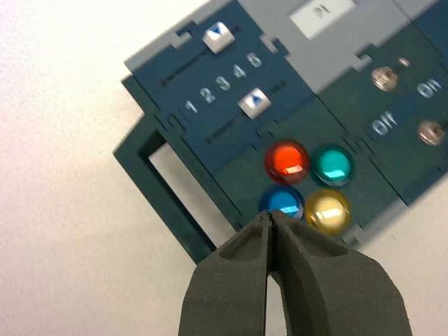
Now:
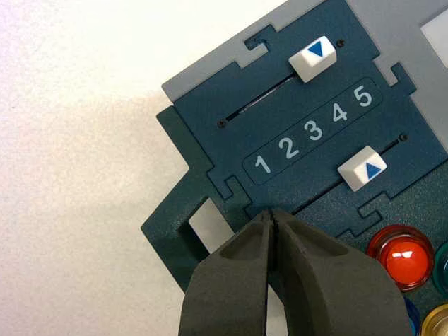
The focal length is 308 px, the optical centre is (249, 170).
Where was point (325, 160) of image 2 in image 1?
[232, 101]
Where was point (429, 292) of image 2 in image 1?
[309, 183]
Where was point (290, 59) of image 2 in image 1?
[203, 39]
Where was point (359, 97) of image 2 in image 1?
[251, 60]
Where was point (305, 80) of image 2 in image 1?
[215, 52]
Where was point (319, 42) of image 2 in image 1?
[216, 25]
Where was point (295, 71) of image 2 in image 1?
[208, 46]
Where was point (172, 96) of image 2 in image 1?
[131, 69]
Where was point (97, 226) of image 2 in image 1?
[89, 156]
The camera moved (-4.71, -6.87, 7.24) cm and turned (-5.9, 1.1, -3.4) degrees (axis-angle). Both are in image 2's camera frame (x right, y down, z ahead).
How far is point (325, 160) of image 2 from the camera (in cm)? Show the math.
In image 1: (232, 101)
Lens distortion: small
Without the rotation = (232, 101) rotated by (5.9, -1.1, 3.4) degrees = (231, 66)
Shift in x = 231 − 325 = -94 px
Pixels from centre = 231 − 249 = -18 px
Depth = (focal length × move right − pixels from centre × move ahead) / shift = (308 × (-4.71) − (-18) × 7.24) / (-94) = (-1450.68 − (-130.32)) / (-94) = -1320.36 / (-94) = 14.0 cm
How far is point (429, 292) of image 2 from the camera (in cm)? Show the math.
In image 1: (309, 183)
Lens distortion: small
Without the rotation = (309, 183) rotated by (5.9, -1.1, 3.4) degrees = (303, 155)
Shift in y = 155 − 292 = -137 px
Pixels from centre = 155 − 170 = -15 px
Depth = (focal length × move down − pixels from centre × move ahead) / shift = (308 × (-6.87) − (-15) × 7.24) / (-137) = (-2115.96 − (-108.6)) / (-137) = -2007.36 / (-137) = 14.7 cm
